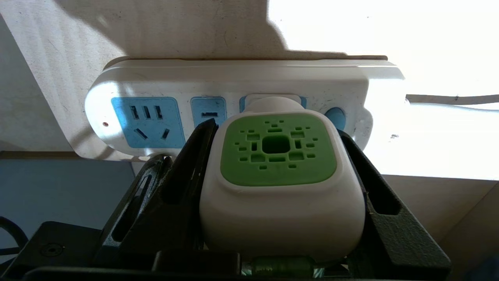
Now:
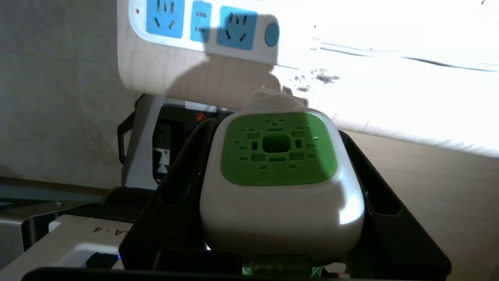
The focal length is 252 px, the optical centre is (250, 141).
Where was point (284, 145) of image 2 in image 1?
on the gripper
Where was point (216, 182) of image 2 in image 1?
on the gripper
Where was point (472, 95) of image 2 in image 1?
out of view
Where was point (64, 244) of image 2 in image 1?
out of view
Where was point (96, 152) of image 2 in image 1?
hidden
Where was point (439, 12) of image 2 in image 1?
out of view
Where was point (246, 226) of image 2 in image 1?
moved
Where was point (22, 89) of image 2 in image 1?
out of view
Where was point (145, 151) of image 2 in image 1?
hidden
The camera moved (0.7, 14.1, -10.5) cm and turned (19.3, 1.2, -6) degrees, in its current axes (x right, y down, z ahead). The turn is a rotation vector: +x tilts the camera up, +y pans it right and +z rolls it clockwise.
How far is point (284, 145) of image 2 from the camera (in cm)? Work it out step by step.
In image 1: it moves with the camera, so can't triangulate
Estimated depth ≈ 8.6 cm
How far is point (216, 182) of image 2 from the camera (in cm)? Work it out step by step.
In image 1: it moves with the camera, so can't triangulate
Estimated depth ≈ 7.3 cm
